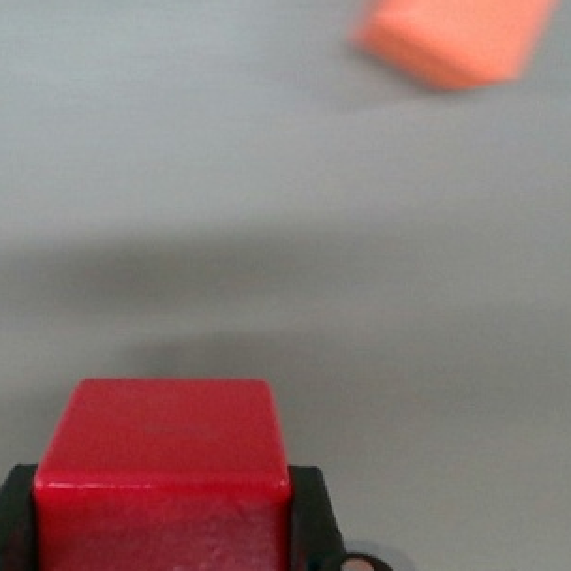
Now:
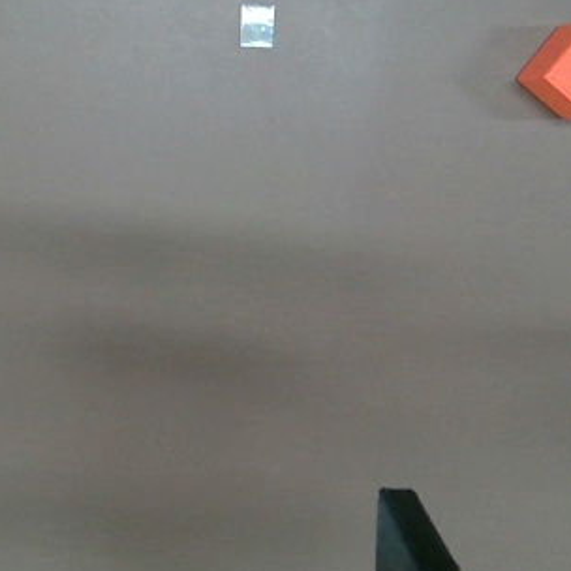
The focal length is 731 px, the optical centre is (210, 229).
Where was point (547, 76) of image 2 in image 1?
[403, 19]
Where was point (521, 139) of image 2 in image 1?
[391, 142]
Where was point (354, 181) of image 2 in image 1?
[117, 276]
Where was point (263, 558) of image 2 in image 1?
out of view
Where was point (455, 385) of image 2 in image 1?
hidden
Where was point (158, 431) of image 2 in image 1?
out of view
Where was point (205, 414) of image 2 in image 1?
out of view
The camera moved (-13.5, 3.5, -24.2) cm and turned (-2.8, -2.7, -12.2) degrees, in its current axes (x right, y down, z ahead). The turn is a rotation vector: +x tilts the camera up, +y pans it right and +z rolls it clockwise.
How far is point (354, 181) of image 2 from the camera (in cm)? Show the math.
Match in image 1: (117, 276)
Lens distortion: small
Corrected for the turn = (117, 276) rotated by (2.8, 2.7, 12.2) degrees = (148, 223)
Shift in x = 148 - 354 = -206 px
Pixels from centre = 148 - 210 = -62 px
Depth = (focal length · move right - pixels from centre · move ahead) / shift = (731 · (-13.5) - (-62) · (-24.2)) / (-206) = (-9868.5 - 1500.4) / (-206) = -11368.9 / (-206) = 55.2 cm
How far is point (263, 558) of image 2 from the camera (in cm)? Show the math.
Match in image 1: out of view, so can't triangulate
Depth by eye ≈ 60.7 cm
